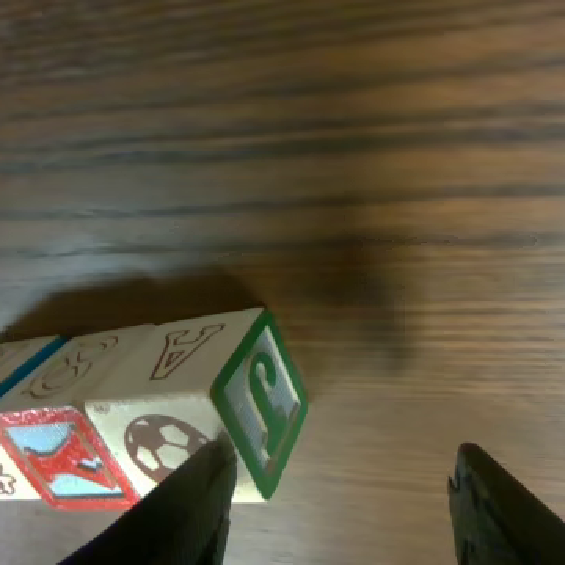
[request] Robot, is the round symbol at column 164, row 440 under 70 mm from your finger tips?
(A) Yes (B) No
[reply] (A)
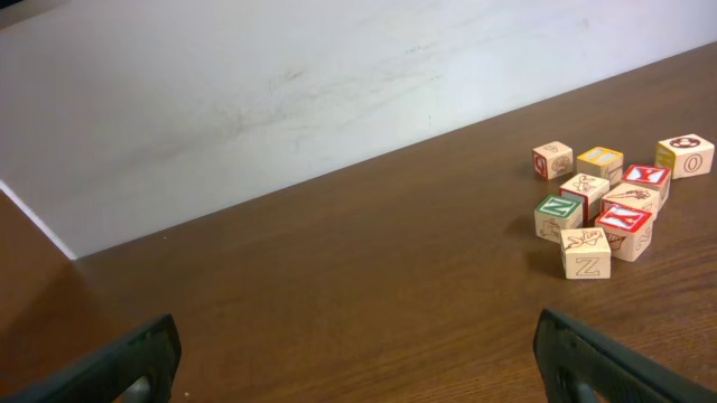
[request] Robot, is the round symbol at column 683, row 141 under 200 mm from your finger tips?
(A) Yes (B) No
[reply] (B)
